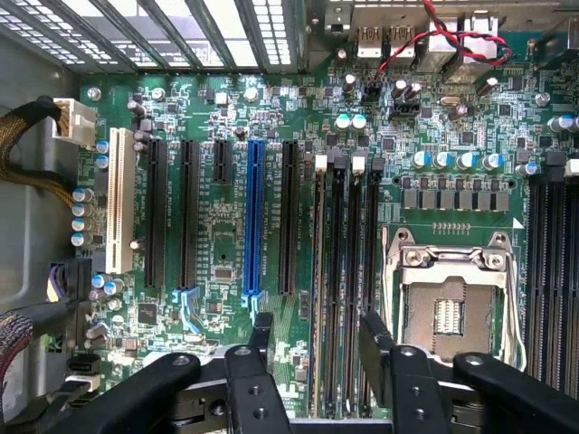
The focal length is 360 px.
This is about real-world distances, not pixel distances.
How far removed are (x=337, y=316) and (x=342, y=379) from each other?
3.7 cm

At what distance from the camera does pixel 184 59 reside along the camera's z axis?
0.20m

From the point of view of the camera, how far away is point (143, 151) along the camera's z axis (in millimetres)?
214

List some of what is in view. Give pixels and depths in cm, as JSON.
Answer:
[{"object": "motherboard", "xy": [217, 235], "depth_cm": 21.7}, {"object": "ram", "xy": [318, 271], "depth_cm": 21.0}, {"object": "open processor socket", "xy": [450, 312], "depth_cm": 20.5}]

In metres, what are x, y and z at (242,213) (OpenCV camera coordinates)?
(-0.028, -0.004, 0.216)

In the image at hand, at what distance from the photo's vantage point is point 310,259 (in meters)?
0.21

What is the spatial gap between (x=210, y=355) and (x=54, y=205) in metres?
0.13

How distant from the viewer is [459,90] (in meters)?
0.21

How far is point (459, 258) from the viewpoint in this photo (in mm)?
203

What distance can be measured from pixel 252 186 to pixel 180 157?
0.165ft

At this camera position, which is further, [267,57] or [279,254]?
[279,254]

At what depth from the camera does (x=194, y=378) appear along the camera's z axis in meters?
0.10

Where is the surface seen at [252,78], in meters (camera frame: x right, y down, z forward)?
(-0.022, -0.087, 0.215)

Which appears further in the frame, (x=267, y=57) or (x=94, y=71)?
(x=94, y=71)

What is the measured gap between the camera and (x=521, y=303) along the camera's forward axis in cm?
20.4

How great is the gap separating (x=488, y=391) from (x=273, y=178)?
155 mm

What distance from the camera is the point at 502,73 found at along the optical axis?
0.20 m
